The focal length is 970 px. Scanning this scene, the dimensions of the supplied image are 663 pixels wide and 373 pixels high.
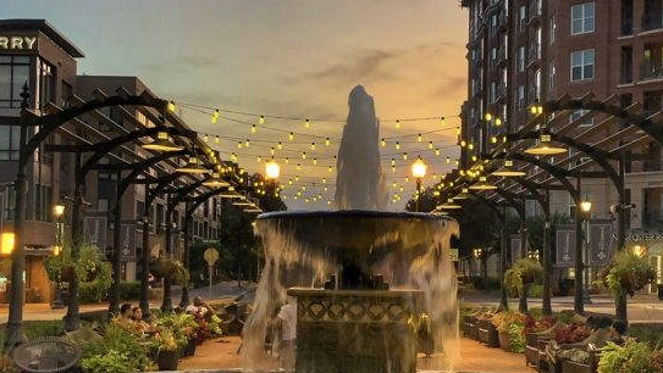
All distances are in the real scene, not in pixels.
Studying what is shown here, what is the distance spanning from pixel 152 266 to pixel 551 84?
48.2 metres

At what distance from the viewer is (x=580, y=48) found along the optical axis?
68709 mm

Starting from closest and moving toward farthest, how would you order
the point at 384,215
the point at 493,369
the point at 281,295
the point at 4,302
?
the point at 384,215
the point at 281,295
the point at 493,369
the point at 4,302

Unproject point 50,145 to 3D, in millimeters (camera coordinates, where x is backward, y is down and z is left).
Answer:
(-21925, -910, 6270)

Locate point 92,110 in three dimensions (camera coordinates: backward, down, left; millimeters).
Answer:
(-18889, -1465, 4602)

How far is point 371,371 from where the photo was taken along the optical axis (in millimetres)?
10182

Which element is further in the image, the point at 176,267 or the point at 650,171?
the point at 650,171

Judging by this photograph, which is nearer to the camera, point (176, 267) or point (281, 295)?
point (281, 295)

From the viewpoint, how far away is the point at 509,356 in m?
23.9

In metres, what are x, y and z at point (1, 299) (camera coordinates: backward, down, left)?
(-55.87, 6.46, 18.83)

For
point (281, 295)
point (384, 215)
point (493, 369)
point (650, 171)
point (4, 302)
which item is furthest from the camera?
point (650, 171)

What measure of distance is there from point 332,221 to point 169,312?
18.6 meters

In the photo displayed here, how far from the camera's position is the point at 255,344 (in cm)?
1289

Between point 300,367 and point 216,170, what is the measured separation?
58.8 ft

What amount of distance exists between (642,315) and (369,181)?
34683 millimetres

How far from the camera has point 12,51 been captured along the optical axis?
59.1 meters

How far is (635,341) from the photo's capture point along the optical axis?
15.5m

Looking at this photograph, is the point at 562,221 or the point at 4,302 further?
the point at 562,221

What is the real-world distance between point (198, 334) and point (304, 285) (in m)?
14.7

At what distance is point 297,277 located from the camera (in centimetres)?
1162

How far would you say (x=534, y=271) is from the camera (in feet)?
95.4

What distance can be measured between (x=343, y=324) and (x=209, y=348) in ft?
53.0

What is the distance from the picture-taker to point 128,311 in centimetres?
2021
